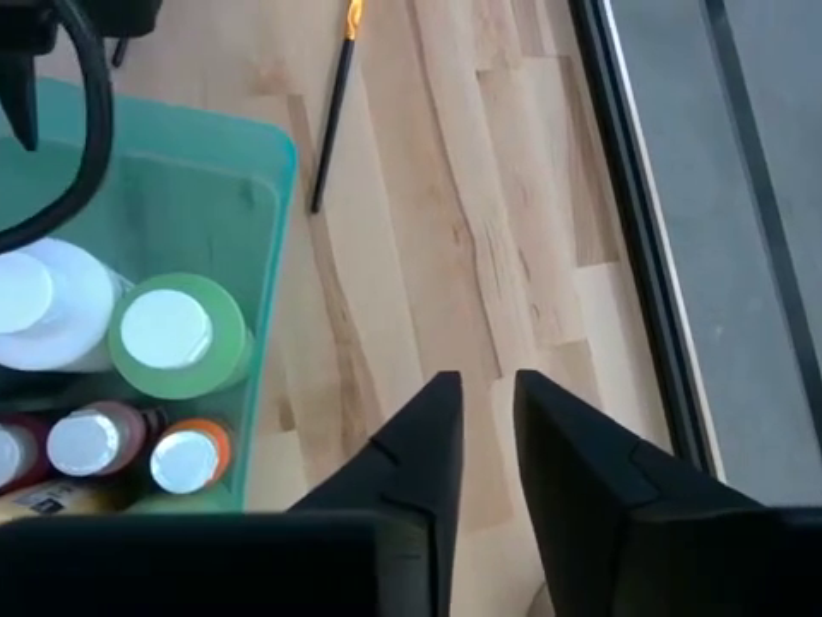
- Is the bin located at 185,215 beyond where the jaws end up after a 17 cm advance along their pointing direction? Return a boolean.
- True
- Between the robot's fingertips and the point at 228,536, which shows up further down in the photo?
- In the photo, the point at 228,536 appears further down.
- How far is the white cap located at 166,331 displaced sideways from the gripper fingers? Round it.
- Maybe 11 cm to the left.
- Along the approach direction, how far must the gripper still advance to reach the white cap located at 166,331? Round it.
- Still 9 cm.
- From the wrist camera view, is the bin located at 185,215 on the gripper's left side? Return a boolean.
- True
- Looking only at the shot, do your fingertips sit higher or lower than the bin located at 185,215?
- In the shot, the fingertips appear lower than the bin located at 185,215.
